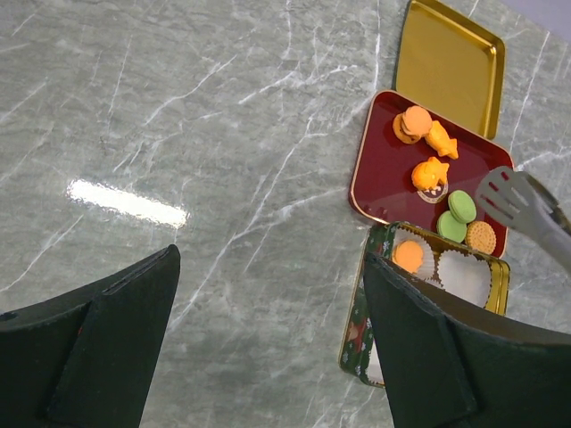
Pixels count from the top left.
**For the green round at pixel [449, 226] to be deleted by the crop, which half of the frame should be trimmed off, left or right?**
right

**Cutting the print down the middle and keeping only the left piece, would you still have most of the orange sandwich cookie at pixel [413, 124]?**
no

**In a NumPy image array indexed as img[row, col] with row 0 at the top, is the row index of the orange sandwich cookie at pixel [413, 124] larger than that of the green round?**
no

**If the green round were pushed a little toward the right edge of the frame, would it get farther from the centre?**
yes

